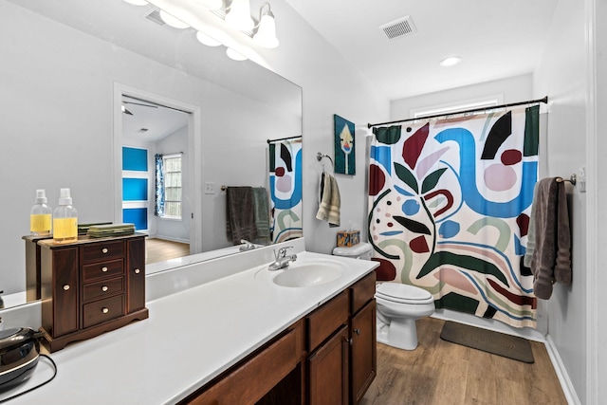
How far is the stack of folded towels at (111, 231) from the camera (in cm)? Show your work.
Endpoints: (87, 232), (135, 229)
True size ≈ 15.5 cm
Size in pixels = √((135 − 87)² + (232 − 229)²) = 48 px
Focal length ≈ 280 px
Depth = focal length × true size / size in pixels = 280 × 15.5 / 48 = 90.4 cm
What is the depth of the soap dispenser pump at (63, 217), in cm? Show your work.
Endpoints: (65, 187), (65, 241)
True size ≈ 15.5 cm
Size in pixels = 241 − 187 = 54 px
Depth = focal length × true size / size in pixels = 280 × 15.5 / 54 = 80.4 cm
